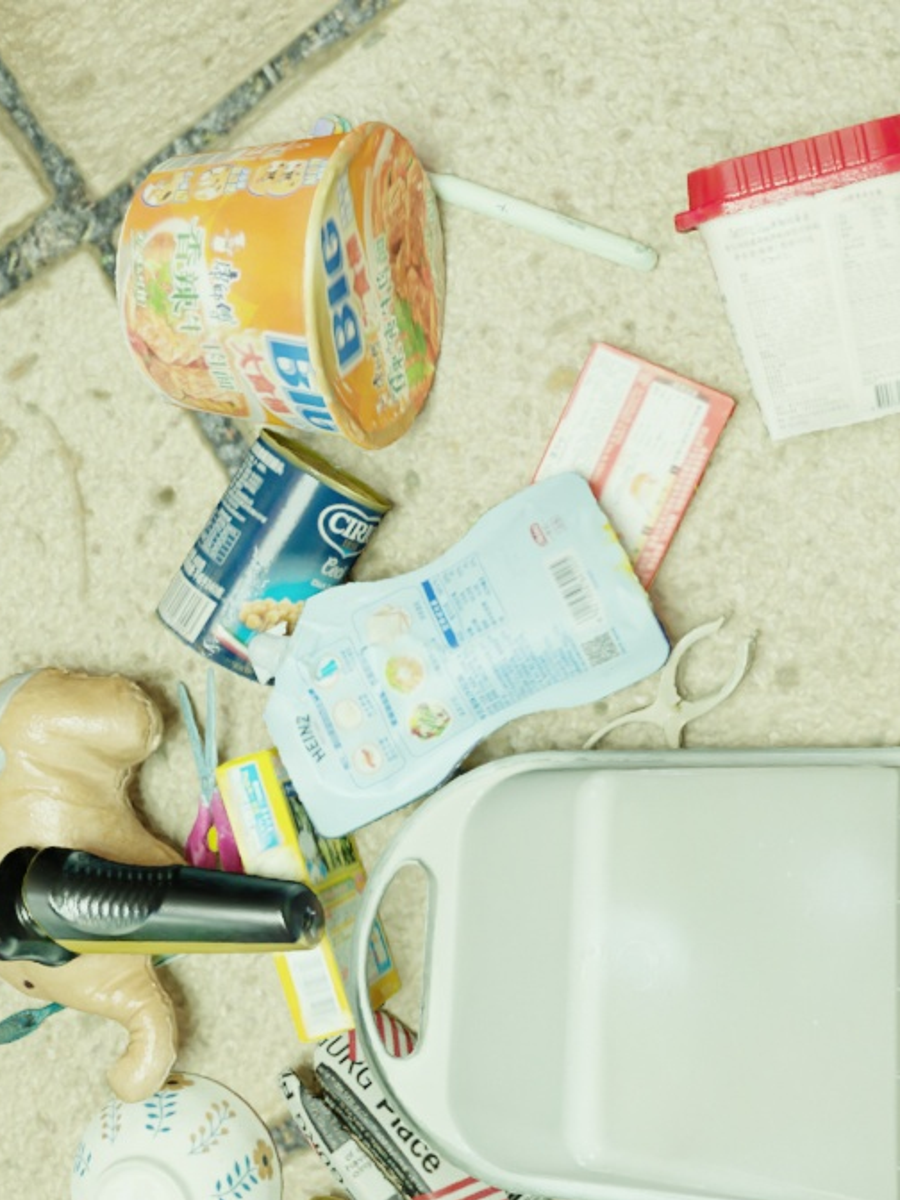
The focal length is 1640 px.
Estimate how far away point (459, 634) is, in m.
0.758
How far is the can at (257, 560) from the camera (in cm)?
82.2
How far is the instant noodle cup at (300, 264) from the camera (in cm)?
78.6
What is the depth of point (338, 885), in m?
0.799
